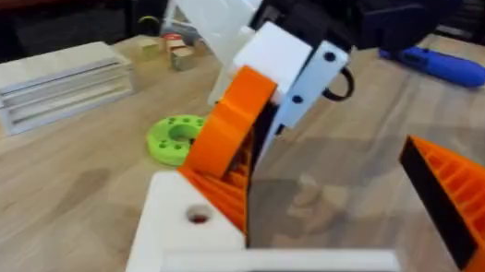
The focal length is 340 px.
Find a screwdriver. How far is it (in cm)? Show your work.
Position in the image: (457, 70)
Edges: (436, 77), (443, 55)
Apparent size = √((443 − 436)² + (77 − 55)²) = 23 px
Real size ≈ 4.2 cm
Depth = focal length × real size / apparent size = 340 × 4.2 / 23 = 62.1 cm
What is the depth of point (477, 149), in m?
0.476
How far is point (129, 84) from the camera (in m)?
0.528
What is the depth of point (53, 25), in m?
2.988
